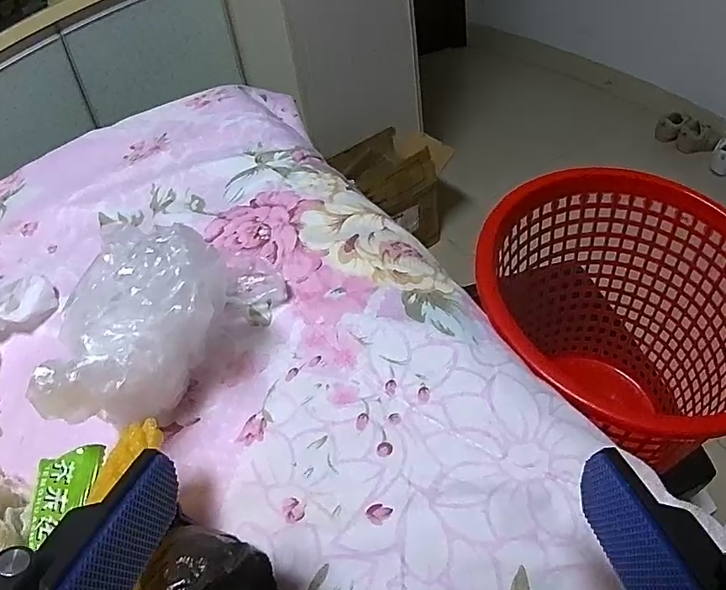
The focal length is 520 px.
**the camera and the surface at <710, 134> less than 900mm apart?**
no

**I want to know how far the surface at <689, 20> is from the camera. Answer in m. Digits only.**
1.381

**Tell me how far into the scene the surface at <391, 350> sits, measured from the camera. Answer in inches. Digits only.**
8.6

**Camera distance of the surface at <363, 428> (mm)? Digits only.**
198

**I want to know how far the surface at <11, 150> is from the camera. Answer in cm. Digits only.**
90.8

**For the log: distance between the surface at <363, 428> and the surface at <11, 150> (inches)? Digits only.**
43.7

